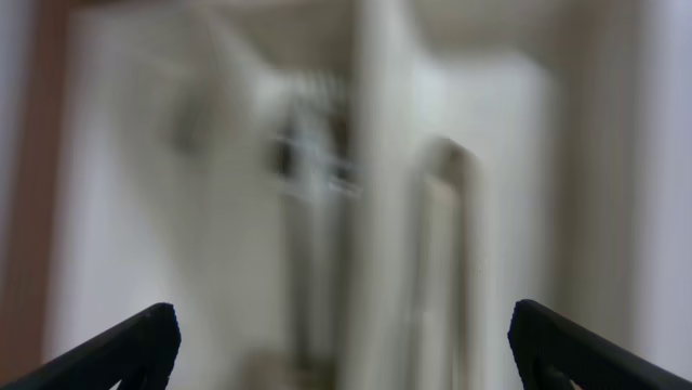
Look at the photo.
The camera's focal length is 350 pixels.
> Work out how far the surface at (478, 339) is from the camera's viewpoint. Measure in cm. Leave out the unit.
17.1
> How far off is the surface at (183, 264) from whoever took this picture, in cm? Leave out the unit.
26.7
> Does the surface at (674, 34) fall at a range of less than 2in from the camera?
no
